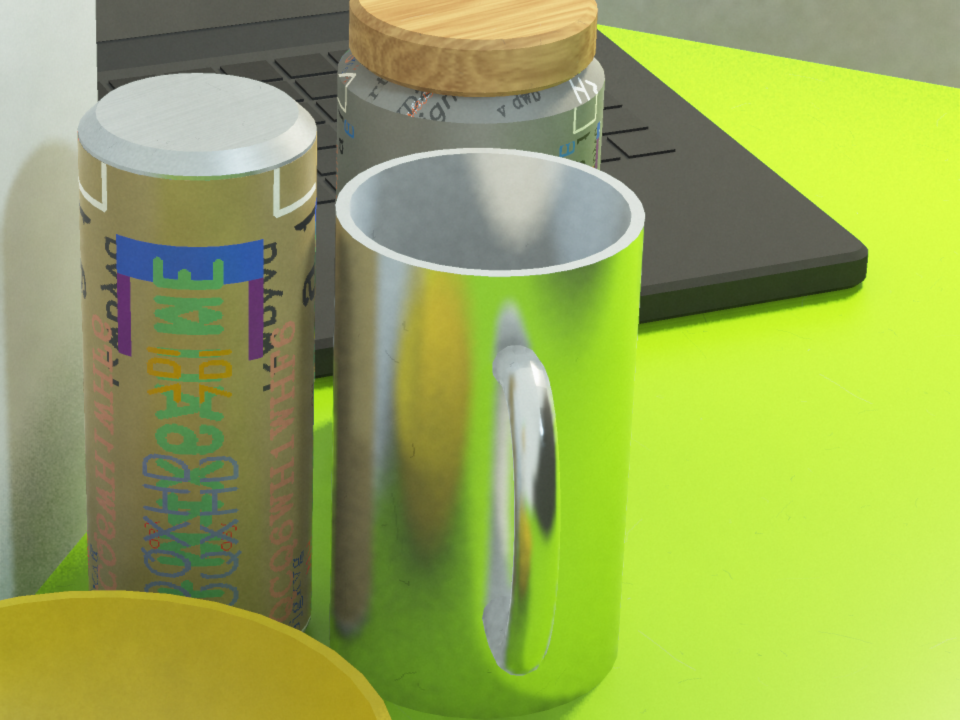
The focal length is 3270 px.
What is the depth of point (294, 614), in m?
0.771
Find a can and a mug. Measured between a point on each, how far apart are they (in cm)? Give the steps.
Can: pixel (200, 341), depth ≈ 72.3 cm
Mug: pixel (479, 424), depth ≈ 72.0 cm
Difference across the image ≈ 6.4 cm
Depth difference = 72.3 - 72.0 = 0.3 cm
Distance = sqrt(difference across the image^2 + depth difference^2) = sqrt(6.4^2 + 0.3^2) = 6.4 cm
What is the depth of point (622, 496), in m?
0.755
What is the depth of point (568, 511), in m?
0.738
